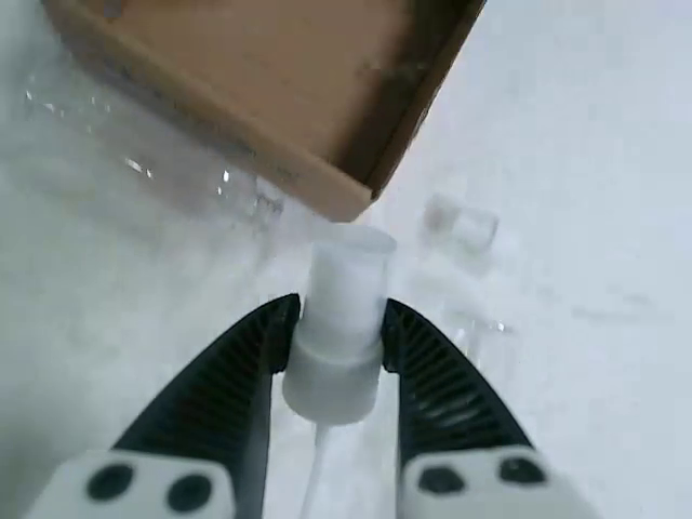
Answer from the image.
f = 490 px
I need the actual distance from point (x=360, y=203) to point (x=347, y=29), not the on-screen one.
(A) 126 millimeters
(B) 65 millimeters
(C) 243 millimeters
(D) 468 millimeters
A
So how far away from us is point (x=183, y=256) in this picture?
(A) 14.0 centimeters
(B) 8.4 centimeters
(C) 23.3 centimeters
C
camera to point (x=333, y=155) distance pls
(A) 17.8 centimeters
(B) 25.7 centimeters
B
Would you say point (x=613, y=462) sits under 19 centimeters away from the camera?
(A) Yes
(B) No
B
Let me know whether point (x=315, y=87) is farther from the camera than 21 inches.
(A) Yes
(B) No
B
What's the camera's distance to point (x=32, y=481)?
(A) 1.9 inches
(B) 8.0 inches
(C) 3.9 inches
B
